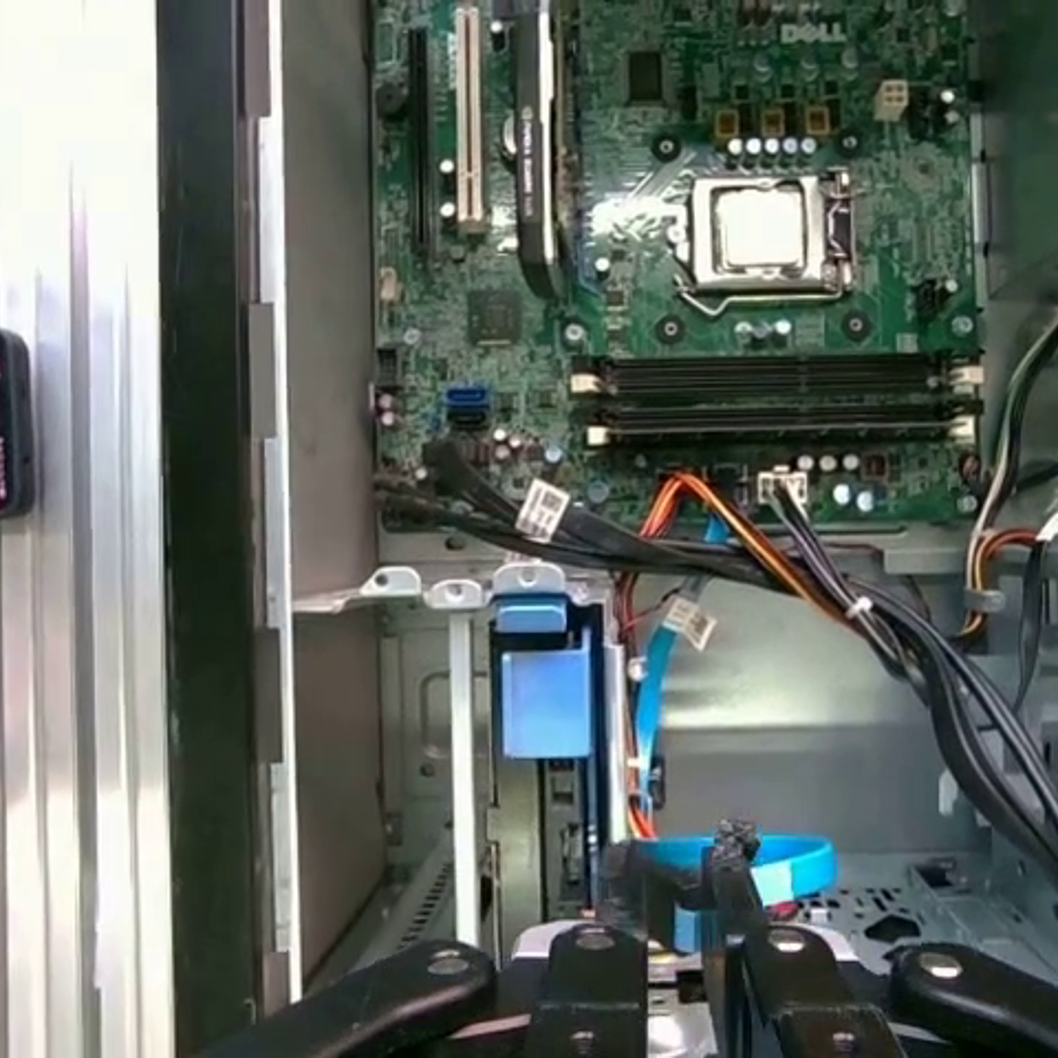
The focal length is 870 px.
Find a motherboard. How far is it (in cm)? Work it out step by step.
Position in the image: (677, 243)
Edge pixels: (378, 263), (973, 263)
Apparent size = 973 - 378 = 595 px
Actual size ≈ 24.2 cm
Depth = focal length · actual size / apparent size = 870 · 24.2 / 595 = 35.4 cm
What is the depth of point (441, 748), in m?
0.366
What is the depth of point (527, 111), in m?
0.286
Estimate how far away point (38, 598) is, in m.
0.374
